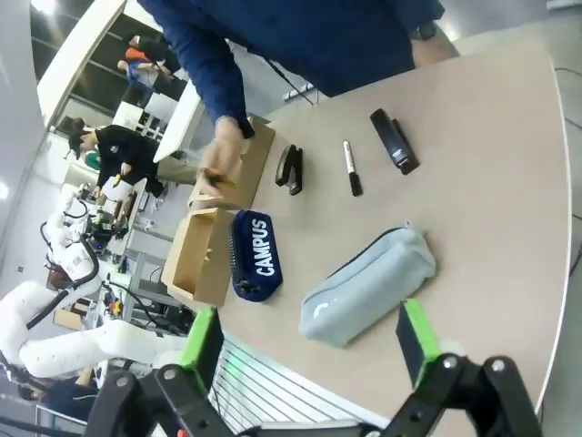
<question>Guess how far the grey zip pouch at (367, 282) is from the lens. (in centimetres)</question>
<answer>I'd say 40.0 cm.</answer>
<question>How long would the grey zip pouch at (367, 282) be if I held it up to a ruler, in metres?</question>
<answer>around 0.209 m</answer>
